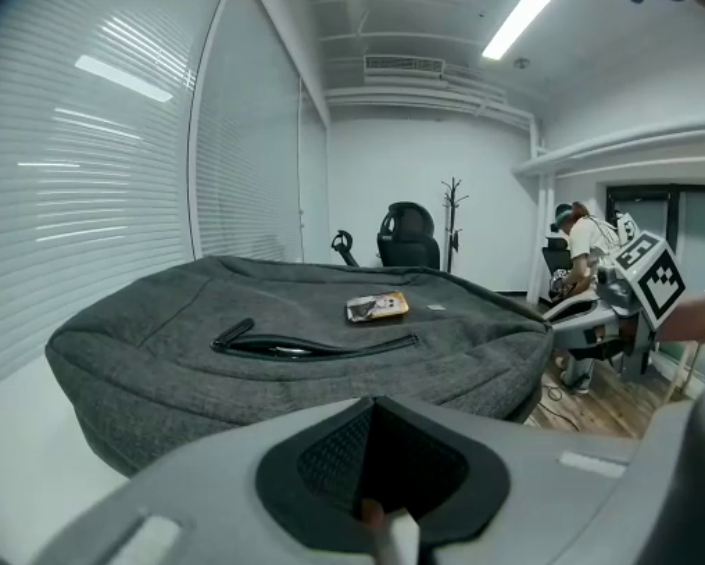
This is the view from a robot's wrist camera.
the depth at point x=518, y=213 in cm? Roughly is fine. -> 253
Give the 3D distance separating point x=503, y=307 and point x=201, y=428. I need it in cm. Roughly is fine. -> 30
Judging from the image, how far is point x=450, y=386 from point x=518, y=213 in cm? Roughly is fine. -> 360
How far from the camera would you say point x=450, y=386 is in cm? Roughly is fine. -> 11
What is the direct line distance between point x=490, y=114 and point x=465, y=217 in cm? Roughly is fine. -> 157
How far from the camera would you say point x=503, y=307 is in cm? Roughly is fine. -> 22
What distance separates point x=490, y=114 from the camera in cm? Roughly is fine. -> 212
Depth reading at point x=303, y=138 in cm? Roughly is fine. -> 166
